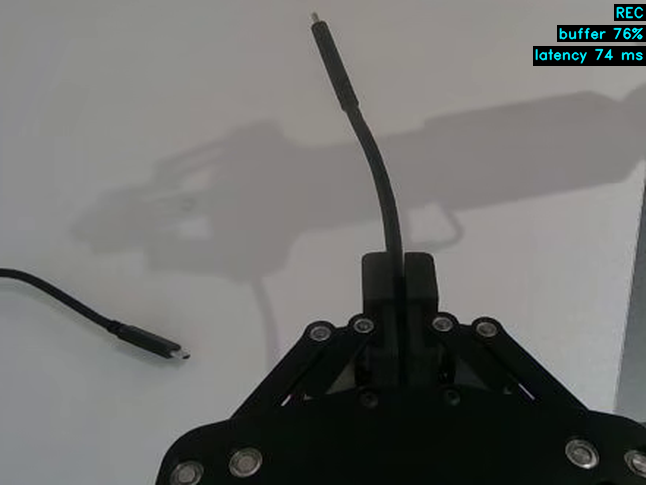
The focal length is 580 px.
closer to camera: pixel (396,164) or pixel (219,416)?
Pixel (219,416)

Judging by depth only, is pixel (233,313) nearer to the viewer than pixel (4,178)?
Yes

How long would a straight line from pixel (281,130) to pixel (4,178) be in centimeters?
About 15.8 centimeters

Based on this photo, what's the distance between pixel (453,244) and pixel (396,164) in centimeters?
About 6.0 centimeters

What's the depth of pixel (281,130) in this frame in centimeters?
About 34.9 centimeters

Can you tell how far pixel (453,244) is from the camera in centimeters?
About 30.0 centimeters

